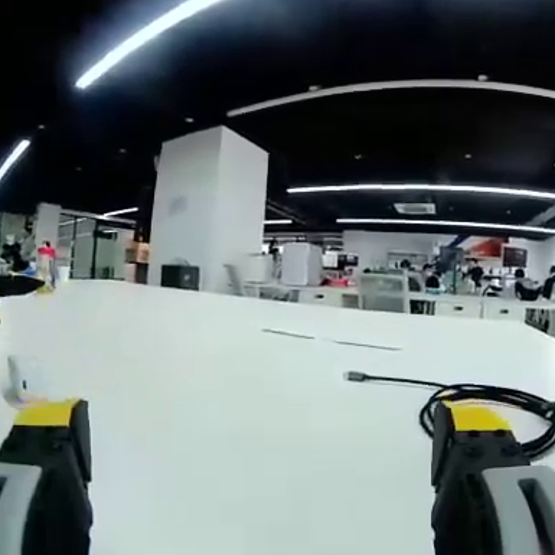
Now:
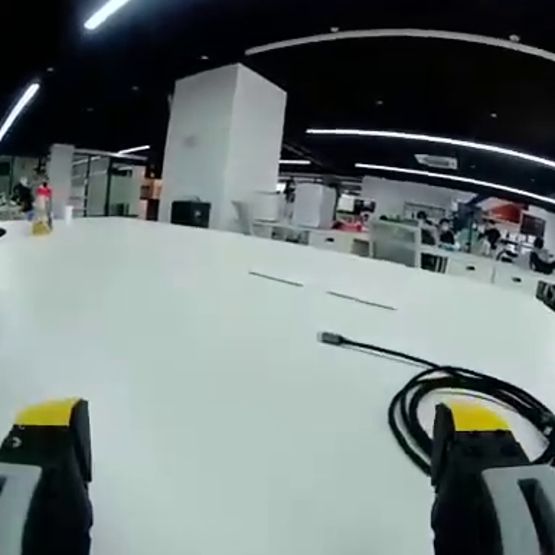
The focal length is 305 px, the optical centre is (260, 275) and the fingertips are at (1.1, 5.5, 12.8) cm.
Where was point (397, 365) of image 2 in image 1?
[415, 390]
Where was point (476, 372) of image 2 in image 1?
[480, 385]
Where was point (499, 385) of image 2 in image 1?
[501, 391]
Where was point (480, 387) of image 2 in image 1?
[484, 395]
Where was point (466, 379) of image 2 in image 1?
[471, 392]
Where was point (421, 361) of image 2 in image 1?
[434, 384]
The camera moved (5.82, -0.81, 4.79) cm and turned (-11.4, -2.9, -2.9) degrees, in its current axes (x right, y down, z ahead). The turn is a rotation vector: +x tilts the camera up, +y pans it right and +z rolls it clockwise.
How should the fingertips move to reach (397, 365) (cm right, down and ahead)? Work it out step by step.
In image 1: (415, 390)
Lens distortion: too large to triangulate
Estimated depth ≈ 27.5 cm
Right of the camera ≈ 13.7 cm
Down from the camera ≈ 9.0 cm
Offset = (right, down, depth) − fingertips = (13.7, 9.0, 27.5) − (1.1, 5.5, 12.8) = (12.6, 3.5, 14.7) cm
Between the fingers? no
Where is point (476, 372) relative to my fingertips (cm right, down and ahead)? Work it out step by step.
In image 1: (480, 385)
Lens distortion: too large to triangulate
Estimated depth ≈ 23.5 cm
Right of the camera ≈ 21.3 cm
Down from the camera ≈ 9.6 cm
Offset = (right, down, depth) − fingertips = (21.3, 9.6, 23.5) − (1.1, 5.5, 12.8) = (20.2, 4.1, 10.7) cm
Between the fingers? no
